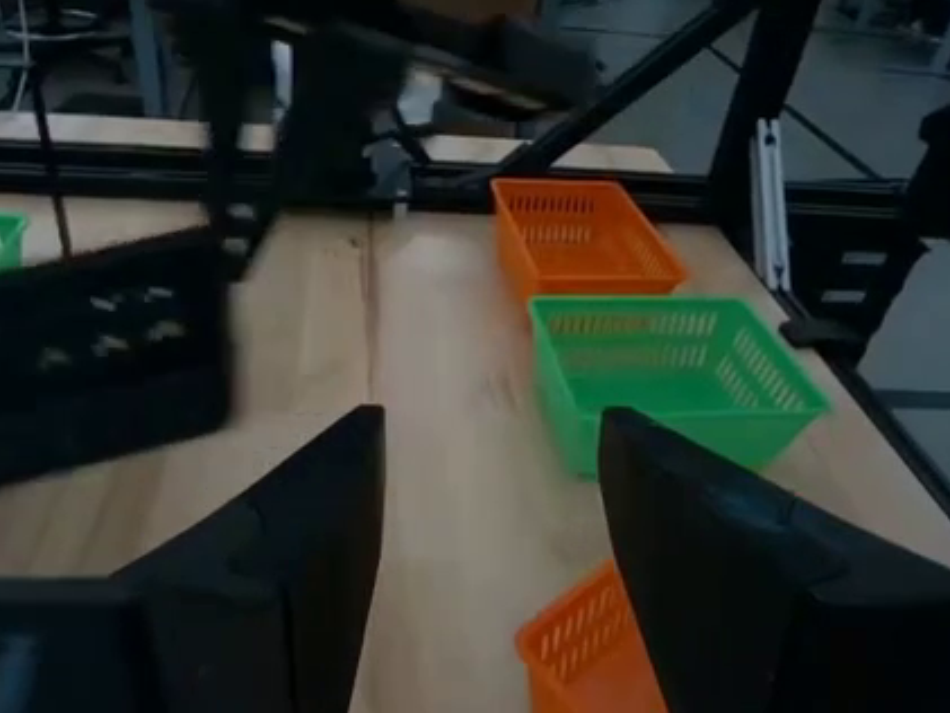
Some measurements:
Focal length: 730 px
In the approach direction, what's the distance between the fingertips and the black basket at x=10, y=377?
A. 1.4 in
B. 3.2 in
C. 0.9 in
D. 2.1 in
D

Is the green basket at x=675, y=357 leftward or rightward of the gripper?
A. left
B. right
B

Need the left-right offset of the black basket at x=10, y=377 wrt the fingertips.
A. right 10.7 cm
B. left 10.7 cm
B

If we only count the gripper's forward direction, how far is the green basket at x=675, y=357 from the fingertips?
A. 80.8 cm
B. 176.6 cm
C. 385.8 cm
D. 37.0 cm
D

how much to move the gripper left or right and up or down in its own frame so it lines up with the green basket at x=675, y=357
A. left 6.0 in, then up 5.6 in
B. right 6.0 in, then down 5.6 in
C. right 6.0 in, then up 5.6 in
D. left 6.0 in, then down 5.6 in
B

